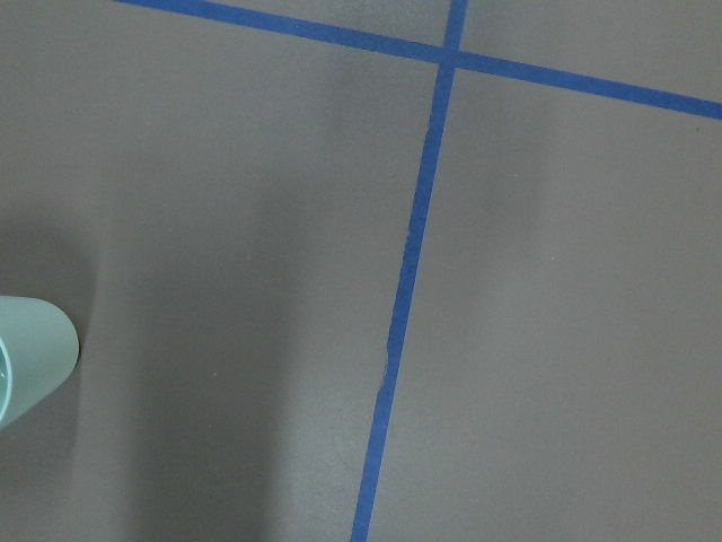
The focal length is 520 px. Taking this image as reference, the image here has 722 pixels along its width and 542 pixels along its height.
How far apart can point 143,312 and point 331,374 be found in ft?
0.391

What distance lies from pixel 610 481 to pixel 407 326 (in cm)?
16.3

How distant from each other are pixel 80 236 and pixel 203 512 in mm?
183

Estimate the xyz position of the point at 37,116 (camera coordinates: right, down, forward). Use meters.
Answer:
(-0.192, -0.090, 0.308)

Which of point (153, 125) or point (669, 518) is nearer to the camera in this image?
point (153, 125)

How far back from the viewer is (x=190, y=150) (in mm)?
312

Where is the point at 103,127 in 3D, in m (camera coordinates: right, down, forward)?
(-0.154, -0.085, 0.309)

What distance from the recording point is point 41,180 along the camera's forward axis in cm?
30.9

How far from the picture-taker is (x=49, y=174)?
309mm

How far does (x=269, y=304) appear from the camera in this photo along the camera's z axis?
1.040 ft

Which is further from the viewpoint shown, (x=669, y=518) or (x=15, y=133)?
(x=669, y=518)

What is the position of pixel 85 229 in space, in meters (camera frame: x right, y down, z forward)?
(-0.165, -0.024, 0.311)

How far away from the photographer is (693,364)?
12.96 inches

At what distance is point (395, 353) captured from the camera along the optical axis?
0.322 m

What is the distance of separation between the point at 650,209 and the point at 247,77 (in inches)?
10.27

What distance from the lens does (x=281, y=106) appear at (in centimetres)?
31.3

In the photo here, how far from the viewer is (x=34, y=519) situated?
0.316m

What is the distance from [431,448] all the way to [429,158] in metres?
0.180

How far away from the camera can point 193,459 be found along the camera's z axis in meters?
0.318

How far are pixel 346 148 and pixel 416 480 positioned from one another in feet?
0.688
